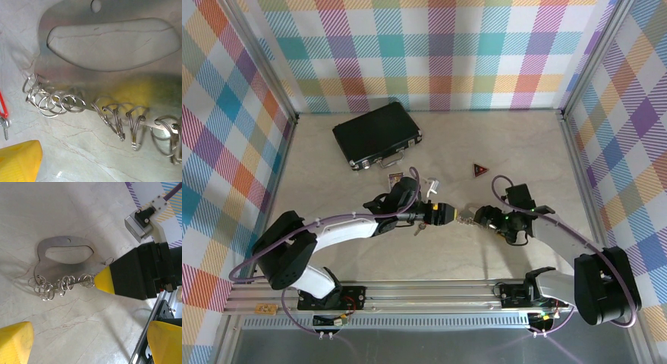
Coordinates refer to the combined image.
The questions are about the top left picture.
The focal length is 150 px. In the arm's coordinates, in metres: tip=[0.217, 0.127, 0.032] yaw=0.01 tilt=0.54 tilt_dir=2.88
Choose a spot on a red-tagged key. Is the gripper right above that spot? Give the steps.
Red-tagged key: at (3, 127)
Spot straight below the gripper: (127, 128)
Offset right in the picture: about -0.219 m
Offset up in the picture: about -0.066 m
Picture right, in the arm's axes = (cos(yaw), sin(yaw)) = (cos(0.01), sin(0.01)) = (1.000, 0.010)
Picture up, in the arm's axes = (-sin(yaw), cos(yaw)) = (-0.010, 1.000)
Move = offset right * picture right + offset up * picture up = -0.219 * (1.000, 0.010) + (-0.066) * (-0.010, 1.000) = (-0.218, -0.068) m
Target = tip + move = (0.217, 0.127) + (-0.218, -0.068) = (-0.001, 0.059) m
Length of the move = sqrt((-0.218)^2 + (-0.068)^2) = 0.228 m
Lined up (within 0.02 m)? 0.228 >= 0.02, so no
